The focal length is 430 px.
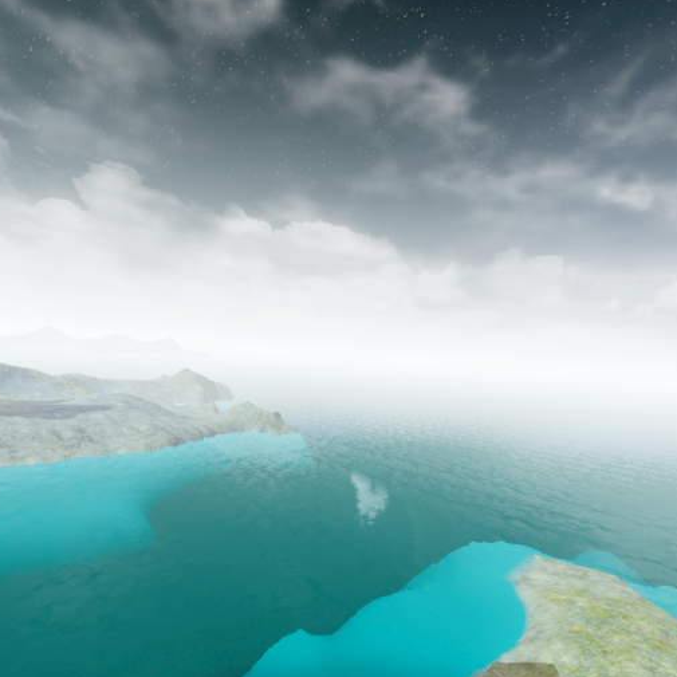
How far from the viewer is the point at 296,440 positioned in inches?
2409

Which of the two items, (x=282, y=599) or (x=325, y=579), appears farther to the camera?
(x=325, y=579)

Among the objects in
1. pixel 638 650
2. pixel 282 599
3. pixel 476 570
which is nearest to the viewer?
pixel 638 650

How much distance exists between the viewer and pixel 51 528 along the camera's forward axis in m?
30.4

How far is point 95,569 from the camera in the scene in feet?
101

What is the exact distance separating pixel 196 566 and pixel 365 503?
28.4m

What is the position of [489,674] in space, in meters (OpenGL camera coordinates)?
(5.64, -12.55, -15.83)

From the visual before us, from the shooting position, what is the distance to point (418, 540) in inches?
1991

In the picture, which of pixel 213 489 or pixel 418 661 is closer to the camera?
pixel 418 661

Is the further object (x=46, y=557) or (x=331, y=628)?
(x=331, y=628)

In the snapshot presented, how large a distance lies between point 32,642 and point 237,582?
1566cm

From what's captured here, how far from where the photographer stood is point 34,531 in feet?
98.0

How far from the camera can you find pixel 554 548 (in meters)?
51.9

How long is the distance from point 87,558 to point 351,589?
72.4 ft

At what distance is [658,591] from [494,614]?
1144cm

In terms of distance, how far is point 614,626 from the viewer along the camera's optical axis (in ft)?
58.3

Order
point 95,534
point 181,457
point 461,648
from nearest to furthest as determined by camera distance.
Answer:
point 461,648
point 95,534
point 181,457

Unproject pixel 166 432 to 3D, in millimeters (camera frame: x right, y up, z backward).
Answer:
(-19861, -11020, -49901)

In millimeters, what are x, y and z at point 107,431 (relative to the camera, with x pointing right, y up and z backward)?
(-25137, -10230, -47058)

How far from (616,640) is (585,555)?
1928cm

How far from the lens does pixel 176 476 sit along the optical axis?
155 ft

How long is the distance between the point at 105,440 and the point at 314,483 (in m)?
25.8

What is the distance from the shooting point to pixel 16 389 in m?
62.4
